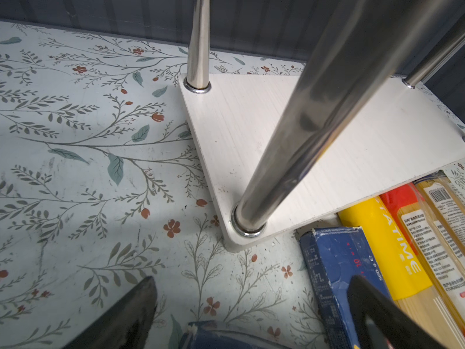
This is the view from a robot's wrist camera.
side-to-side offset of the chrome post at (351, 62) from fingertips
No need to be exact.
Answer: It comes to 0.03 metres right.
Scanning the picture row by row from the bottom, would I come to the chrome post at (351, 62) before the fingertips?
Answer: No.
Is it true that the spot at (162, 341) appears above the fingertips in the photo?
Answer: No.
